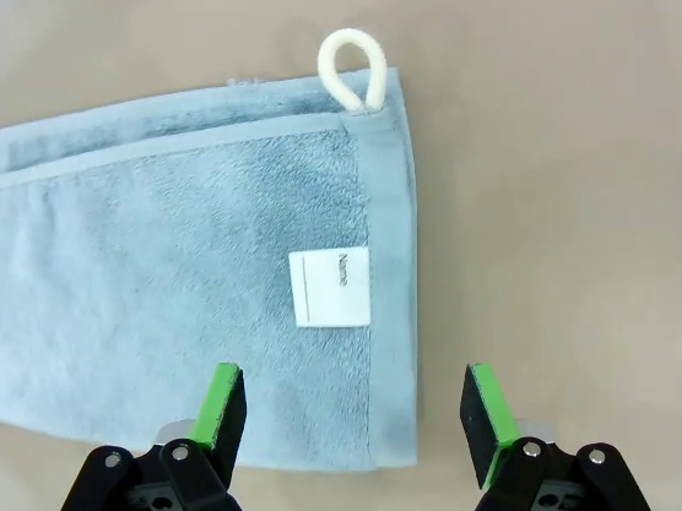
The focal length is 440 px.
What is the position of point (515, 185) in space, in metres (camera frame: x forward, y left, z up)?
(0.174, -0.073, 0.029)

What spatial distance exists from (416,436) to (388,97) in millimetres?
158

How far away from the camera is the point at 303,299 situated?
18.9cm

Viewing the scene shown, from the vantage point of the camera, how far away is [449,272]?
18.5 centimetres

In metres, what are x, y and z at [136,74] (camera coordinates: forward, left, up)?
(0.178, 0.094, 0.083)

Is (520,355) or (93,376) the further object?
(93,376)

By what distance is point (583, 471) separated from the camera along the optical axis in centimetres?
8.3

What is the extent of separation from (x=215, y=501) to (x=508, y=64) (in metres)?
0.18

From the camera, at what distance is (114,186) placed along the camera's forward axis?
0.620ft

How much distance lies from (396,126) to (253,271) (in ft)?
0.28

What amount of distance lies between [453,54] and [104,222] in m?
0.17

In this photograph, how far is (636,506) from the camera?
68mm

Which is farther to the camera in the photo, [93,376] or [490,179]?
[93,376]

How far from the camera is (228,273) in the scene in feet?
0.63

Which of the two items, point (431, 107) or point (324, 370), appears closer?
point (431, 107)

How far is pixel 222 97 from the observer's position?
0.18 meters

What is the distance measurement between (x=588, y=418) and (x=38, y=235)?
304mm

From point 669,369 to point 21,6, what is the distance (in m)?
0.41

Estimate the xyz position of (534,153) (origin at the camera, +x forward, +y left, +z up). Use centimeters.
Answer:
(17.0, -8.0, 4.2)

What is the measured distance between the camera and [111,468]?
87 mm

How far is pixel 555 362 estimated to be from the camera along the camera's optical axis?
0.19 m
